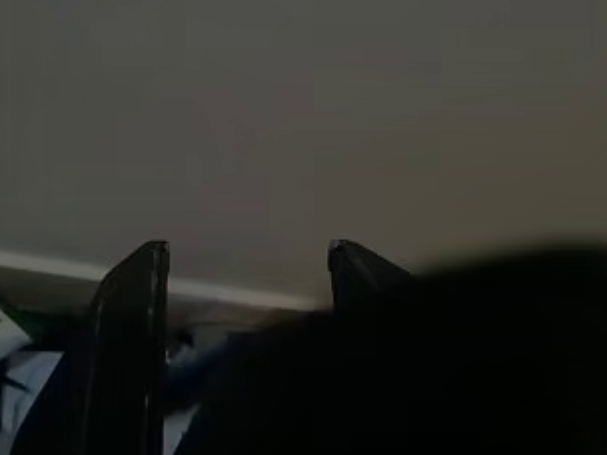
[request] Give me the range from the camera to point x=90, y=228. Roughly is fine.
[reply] Maybe 27 inches.
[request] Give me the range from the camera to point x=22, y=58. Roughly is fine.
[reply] Maybe 20 inches.
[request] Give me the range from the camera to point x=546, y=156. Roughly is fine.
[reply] Maybe 27 inches.
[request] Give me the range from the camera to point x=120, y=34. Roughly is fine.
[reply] Maybe 20 inches.
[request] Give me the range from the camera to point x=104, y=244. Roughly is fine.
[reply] Maybe 28 inches.
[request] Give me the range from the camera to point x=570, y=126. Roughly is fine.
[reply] Maybe 26 inches.
